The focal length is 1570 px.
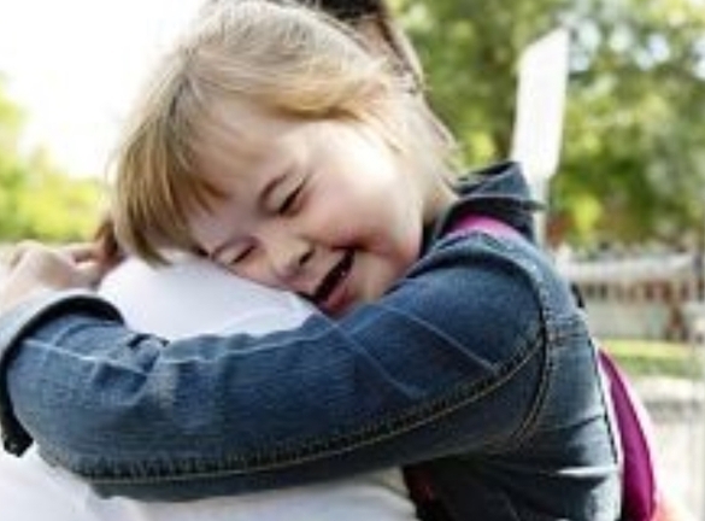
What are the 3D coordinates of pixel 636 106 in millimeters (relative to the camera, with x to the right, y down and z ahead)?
(4524, -2444, 25014)

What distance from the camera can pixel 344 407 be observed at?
1.23 metres

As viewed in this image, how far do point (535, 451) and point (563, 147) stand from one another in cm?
2480

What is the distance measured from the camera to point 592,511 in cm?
142

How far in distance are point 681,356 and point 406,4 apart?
58.9ft

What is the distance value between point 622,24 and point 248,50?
77.0ft

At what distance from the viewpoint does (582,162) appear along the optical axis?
27175 mm

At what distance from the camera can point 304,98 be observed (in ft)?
4.89

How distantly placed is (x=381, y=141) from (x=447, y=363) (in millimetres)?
407

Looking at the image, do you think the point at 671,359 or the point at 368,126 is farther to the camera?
the point at 671,359

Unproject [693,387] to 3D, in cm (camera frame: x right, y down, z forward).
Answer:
(127, 47, 586)

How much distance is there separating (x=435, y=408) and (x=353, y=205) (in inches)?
13.5

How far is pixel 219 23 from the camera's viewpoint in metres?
1.59

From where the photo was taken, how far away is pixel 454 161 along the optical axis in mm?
1921

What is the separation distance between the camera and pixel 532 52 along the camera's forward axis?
15.6ft

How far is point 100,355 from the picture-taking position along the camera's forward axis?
1312mm

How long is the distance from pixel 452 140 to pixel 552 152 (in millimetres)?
2323

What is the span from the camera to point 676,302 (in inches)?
216

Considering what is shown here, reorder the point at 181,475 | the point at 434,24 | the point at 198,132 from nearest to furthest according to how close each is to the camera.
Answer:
1. the point at 181,475
2. the point at 198,132
3. the point at 434,24

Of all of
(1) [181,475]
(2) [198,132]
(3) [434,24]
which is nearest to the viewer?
(1) [181,475]

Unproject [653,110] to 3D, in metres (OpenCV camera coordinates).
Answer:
(4.81, -2.39, 25.10)

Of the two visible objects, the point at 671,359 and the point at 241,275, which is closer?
the point at 241,275

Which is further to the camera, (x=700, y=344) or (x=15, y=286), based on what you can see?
(x=700, y=344)
